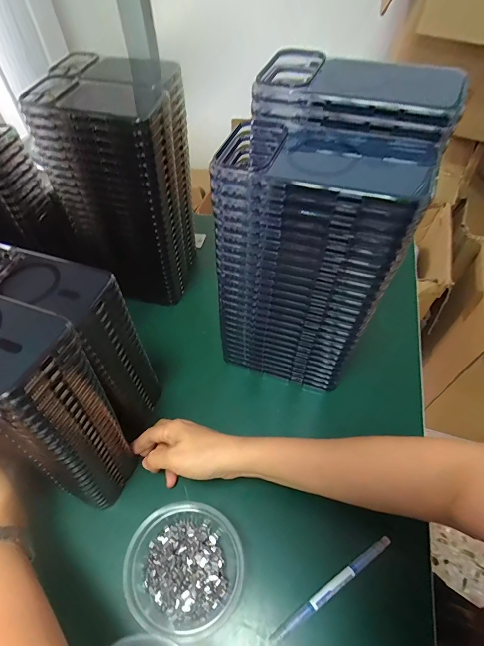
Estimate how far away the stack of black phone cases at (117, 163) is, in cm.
49.2
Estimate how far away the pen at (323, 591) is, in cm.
34.1
